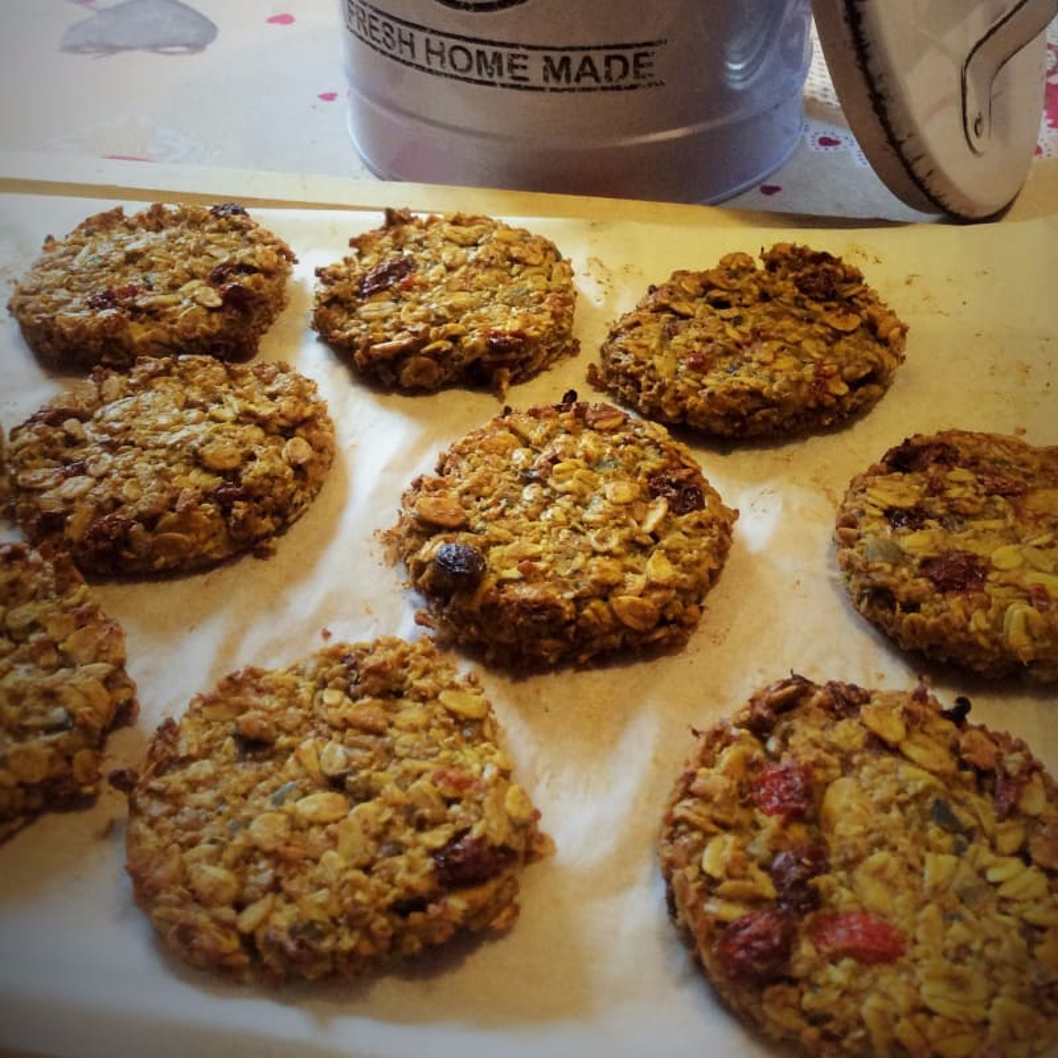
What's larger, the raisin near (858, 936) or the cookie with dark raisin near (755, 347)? the cookie with dark raisin
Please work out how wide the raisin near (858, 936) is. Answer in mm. about 8 millimetres
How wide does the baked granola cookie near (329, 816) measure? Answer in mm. about 72 millimetres
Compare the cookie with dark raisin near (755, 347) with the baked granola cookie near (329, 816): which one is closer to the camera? the baked granola cookie
